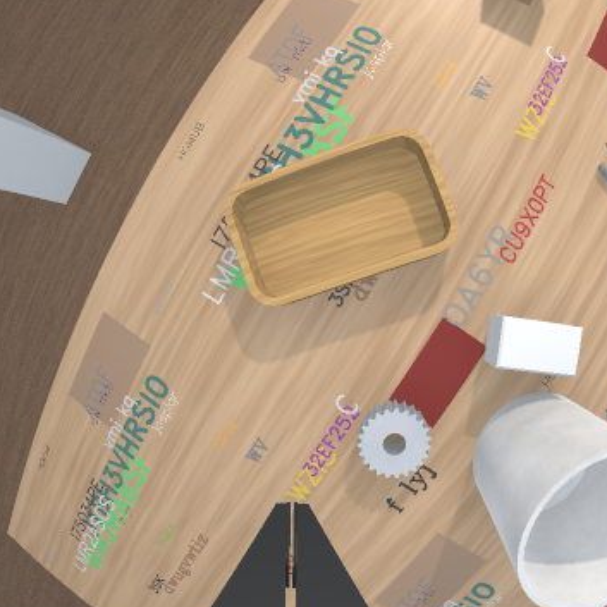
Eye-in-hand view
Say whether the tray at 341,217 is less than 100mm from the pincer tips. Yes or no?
no
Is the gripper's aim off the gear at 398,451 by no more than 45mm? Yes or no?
no
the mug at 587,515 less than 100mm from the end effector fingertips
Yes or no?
no
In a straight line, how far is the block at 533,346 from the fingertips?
around 167mm
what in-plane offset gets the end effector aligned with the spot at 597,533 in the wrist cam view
right: 182mm, down: 72mm
